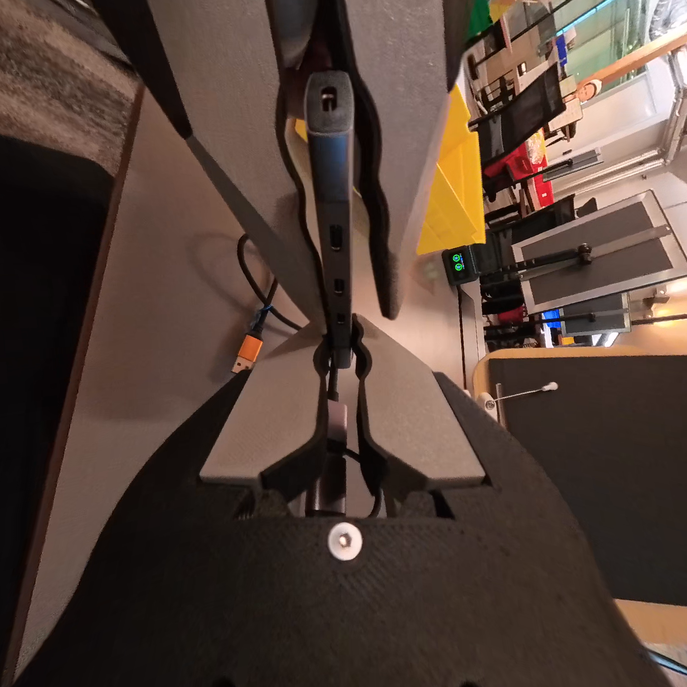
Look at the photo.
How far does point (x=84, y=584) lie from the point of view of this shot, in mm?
The estimated depth of point (x=84, y=584) from the camera is 48 mm.
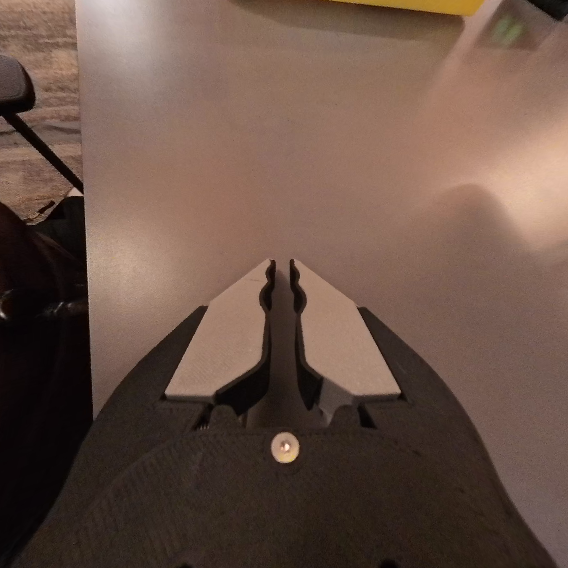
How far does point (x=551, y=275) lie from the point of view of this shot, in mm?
The estimated depth of point (x=551, y=275) from the camera is 187 mm.
